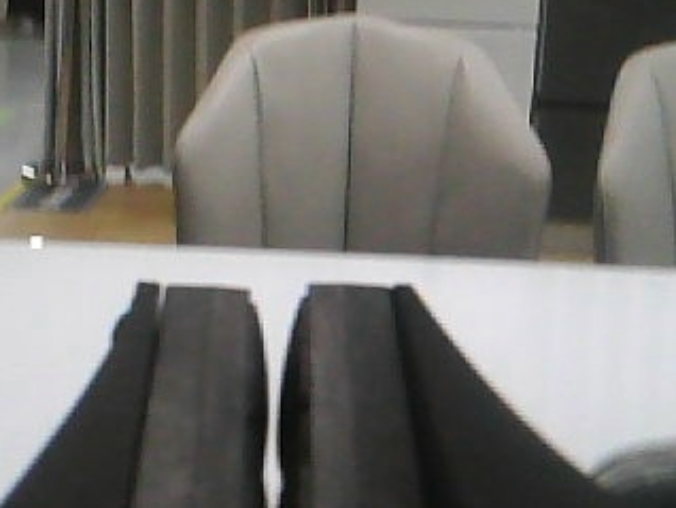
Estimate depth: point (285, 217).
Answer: ~5 feet.
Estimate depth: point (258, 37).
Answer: ~5 feet.
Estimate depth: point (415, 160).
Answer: ~5 feet.
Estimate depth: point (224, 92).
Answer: ~4 feet.
